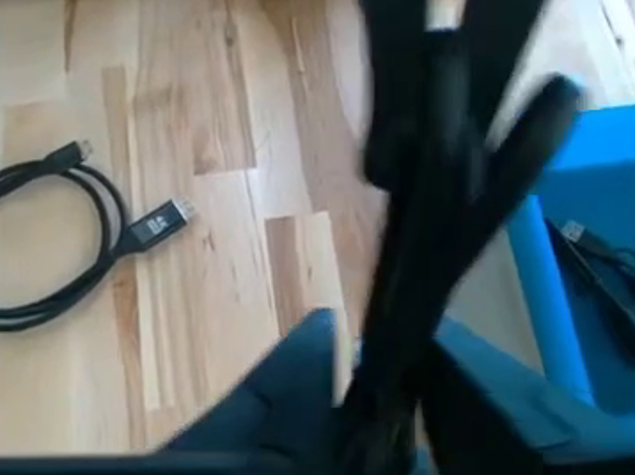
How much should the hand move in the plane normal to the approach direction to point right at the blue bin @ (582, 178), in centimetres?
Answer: It's 17.2 centimetres to the right and 5.3 centimetres down.
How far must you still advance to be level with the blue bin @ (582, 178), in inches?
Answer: Looks like 11.9 inches.
